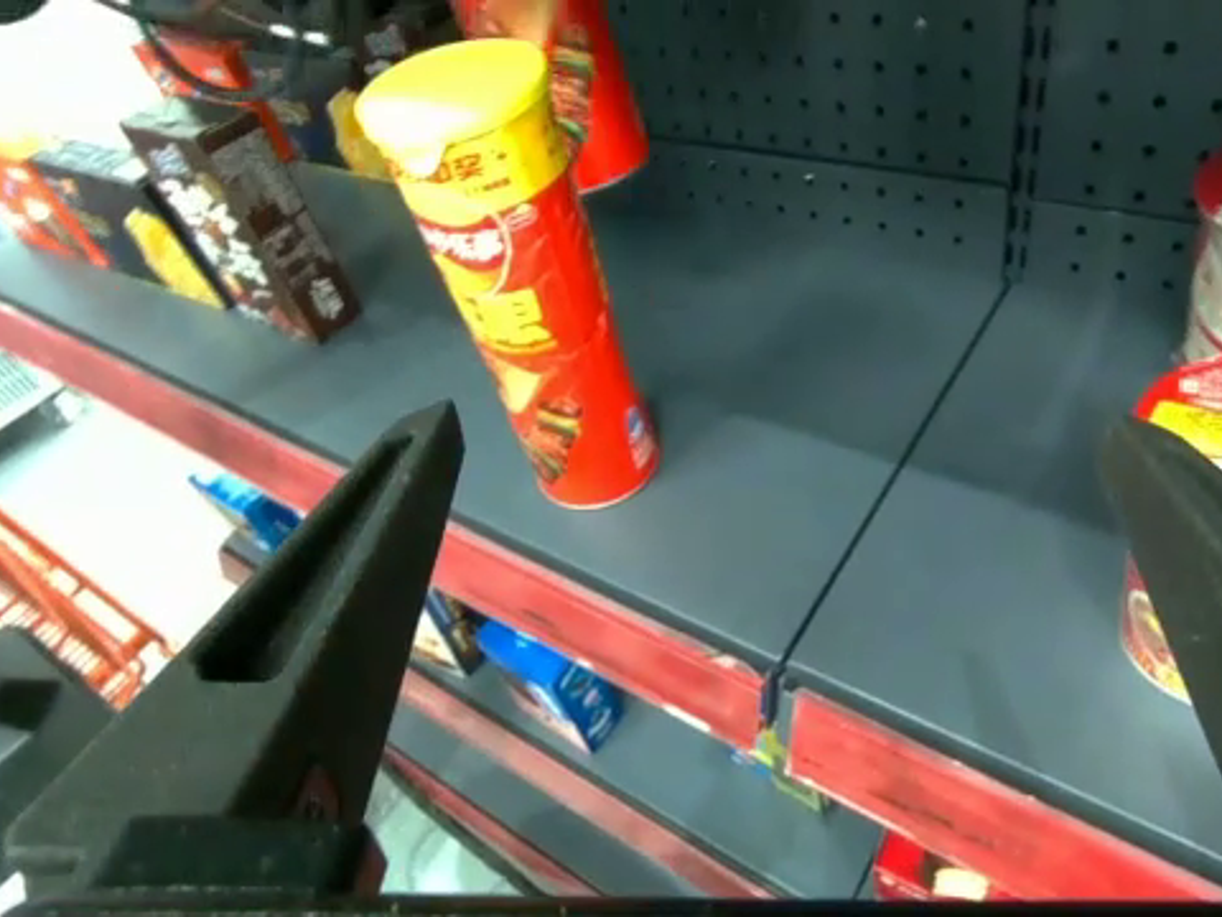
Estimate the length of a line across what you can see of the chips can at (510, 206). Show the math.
Physical size: about 20.9 cm
Edge pixels: (433, 51), (646, 477)
Size in pixels = sqrt((646 - 433)^2 + (477 - 51)^2) = 476 px
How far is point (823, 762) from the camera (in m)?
0.347
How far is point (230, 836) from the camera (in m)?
0.061
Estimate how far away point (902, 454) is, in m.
0.420
